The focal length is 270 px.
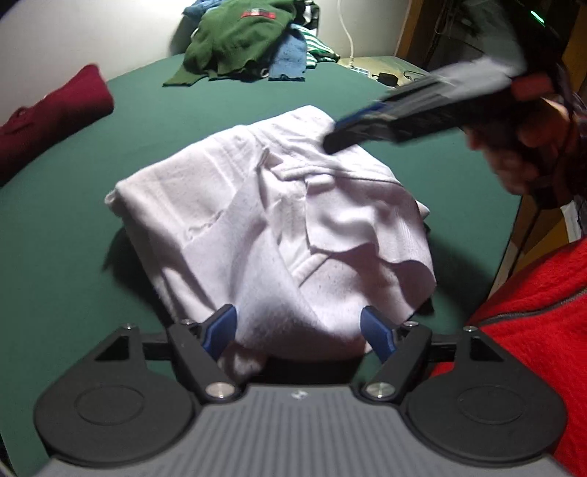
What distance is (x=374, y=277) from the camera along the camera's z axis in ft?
0.673

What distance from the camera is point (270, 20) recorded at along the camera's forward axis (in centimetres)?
40.2

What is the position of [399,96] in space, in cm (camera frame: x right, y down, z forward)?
(7.9, -12.0, 19.0)

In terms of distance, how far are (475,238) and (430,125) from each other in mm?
189

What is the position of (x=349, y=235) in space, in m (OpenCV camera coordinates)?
(0.036, -0.006, 0.209)

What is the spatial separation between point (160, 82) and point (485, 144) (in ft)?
1.810

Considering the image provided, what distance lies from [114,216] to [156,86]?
0.341 metres

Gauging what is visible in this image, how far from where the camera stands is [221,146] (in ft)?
0.726

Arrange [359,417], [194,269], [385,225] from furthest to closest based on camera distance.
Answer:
[385,225] > [194,269] > [359,417]

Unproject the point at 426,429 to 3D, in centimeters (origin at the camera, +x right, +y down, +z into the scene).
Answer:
(2.6, 4.0, 4.4)

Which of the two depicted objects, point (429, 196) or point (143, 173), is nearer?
point (143, 173)

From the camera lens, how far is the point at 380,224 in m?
0.218

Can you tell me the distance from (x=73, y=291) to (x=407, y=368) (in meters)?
0.256

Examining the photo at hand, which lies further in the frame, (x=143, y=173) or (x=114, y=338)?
(x=143, y=173)

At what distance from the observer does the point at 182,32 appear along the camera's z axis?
49.7 centimetres

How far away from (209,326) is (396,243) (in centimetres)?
16.1

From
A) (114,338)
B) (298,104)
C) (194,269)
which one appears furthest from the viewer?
(298,104)

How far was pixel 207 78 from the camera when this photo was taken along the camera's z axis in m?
0.431

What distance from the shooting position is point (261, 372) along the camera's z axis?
16.9 centimetres

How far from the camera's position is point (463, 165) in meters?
0.353

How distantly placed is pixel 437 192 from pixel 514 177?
0.463ft

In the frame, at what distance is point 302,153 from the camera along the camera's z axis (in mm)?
248
